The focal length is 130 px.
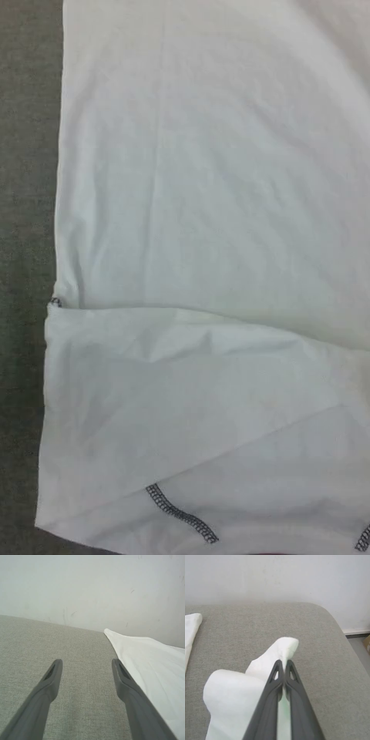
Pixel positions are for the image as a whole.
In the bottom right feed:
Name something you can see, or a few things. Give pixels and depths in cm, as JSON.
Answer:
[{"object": "pale wall", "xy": [274, 578], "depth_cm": 36.5}]

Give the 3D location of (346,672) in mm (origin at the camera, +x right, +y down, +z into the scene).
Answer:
(134, 48, 237)

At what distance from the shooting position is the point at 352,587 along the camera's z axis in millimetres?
437

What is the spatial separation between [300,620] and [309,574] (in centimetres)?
17.7

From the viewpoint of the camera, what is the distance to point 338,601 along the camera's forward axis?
1.585 ft

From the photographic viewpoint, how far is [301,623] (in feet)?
0.953

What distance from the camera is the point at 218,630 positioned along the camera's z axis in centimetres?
24.7

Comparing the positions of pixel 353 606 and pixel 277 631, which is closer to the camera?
pixel 277 631

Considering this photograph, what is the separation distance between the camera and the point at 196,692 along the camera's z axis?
180 mm

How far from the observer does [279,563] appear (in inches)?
13.14

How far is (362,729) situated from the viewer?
18.3 cm

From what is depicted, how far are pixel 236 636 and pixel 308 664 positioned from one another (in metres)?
0.145

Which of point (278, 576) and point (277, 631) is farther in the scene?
point (278, 576)

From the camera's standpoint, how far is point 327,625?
0.306 m

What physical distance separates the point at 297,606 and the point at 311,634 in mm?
102

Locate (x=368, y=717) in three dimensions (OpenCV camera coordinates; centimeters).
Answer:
(14.8, 11.5, 19.5)

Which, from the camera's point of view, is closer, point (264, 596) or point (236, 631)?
point (236, 631)

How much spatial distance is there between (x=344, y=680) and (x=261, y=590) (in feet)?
1.109
